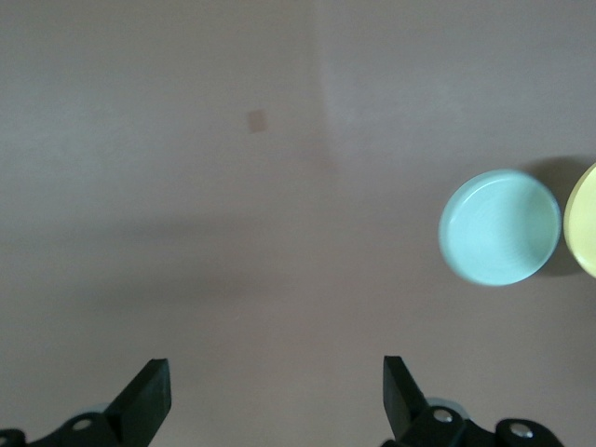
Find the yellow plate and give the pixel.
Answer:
(583, 224)

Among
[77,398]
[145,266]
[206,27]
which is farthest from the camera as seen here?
[77,398]

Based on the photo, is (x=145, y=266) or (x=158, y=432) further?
(x=158, y=432)

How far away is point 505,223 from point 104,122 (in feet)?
1.990

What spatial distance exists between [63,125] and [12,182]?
0.120 meters

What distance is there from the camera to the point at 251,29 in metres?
0.498

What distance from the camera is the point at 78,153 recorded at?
0.529 metres

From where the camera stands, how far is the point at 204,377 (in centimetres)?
59.6

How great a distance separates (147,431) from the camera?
0.129 m

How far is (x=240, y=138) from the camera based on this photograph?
525 millimetres

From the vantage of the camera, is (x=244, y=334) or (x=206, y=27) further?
(x=244, y=334)

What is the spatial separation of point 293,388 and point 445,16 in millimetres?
609

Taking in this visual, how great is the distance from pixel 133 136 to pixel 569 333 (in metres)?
0.751

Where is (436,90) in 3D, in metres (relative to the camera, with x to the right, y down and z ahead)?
(0.194, -0.196, 0.514)

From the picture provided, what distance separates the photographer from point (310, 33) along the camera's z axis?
49.9 cm

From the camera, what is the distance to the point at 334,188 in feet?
1.769

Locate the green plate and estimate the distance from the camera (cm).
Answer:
[501,226], 53.3 cm

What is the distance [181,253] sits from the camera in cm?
55.7

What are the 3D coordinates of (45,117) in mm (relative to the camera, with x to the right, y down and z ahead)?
(-372, -159, 520)
